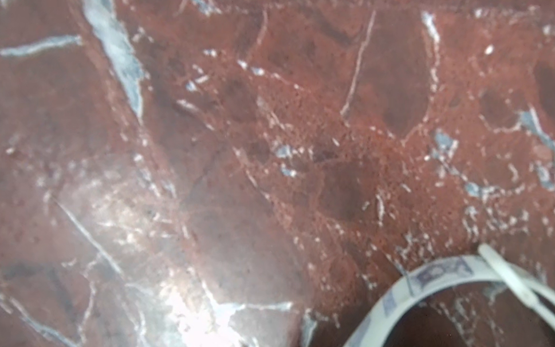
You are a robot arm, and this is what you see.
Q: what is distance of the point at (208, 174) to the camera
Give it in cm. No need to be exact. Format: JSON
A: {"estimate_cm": 11}
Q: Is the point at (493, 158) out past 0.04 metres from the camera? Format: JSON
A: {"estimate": true}
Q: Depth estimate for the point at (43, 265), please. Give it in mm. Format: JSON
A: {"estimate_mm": 120}
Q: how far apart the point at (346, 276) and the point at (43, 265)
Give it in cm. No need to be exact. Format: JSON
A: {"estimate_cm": 8}
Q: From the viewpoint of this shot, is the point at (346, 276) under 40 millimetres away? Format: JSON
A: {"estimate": false}
